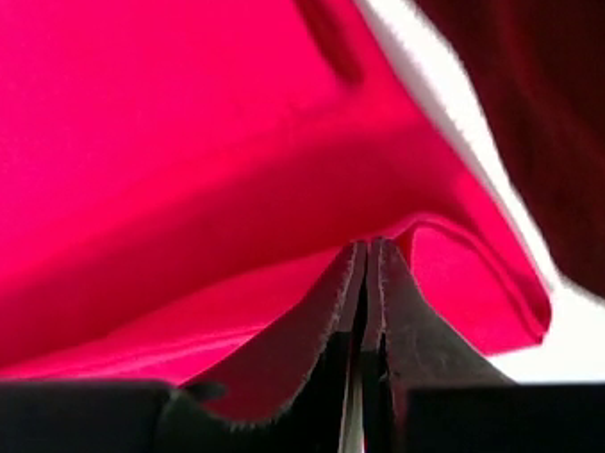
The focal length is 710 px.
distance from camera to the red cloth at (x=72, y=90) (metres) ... 0.22
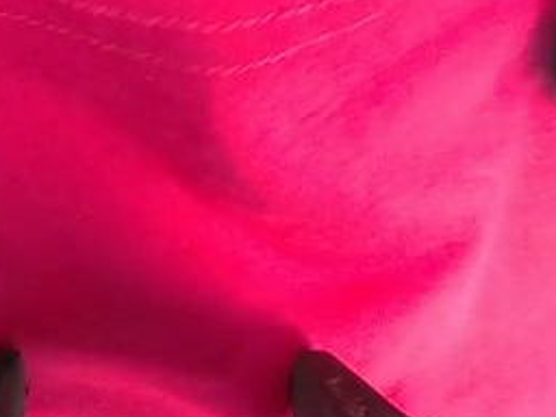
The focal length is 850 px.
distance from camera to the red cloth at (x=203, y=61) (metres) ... 0.12
